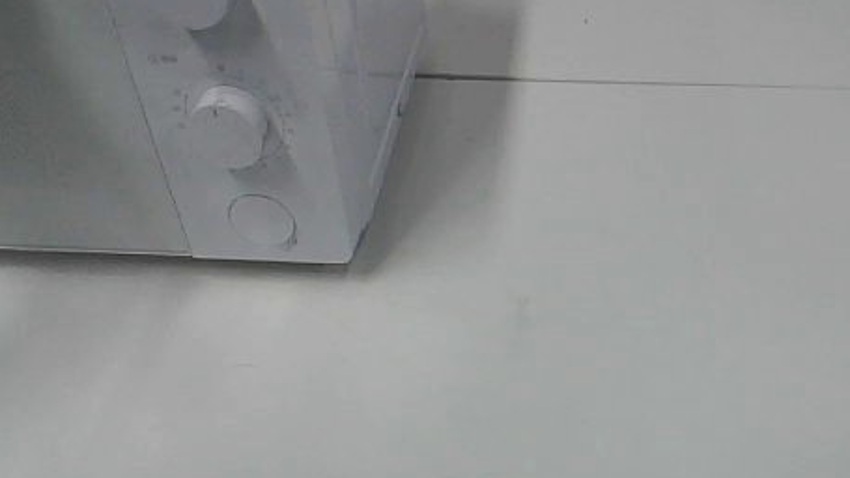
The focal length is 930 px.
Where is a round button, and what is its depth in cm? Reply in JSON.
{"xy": [260, 219], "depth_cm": 51.1}
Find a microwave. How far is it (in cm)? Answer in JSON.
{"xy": [197, 103], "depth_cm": 46.0}
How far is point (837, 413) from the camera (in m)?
0.467
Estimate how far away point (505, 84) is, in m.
0.691
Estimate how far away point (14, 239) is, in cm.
53.1
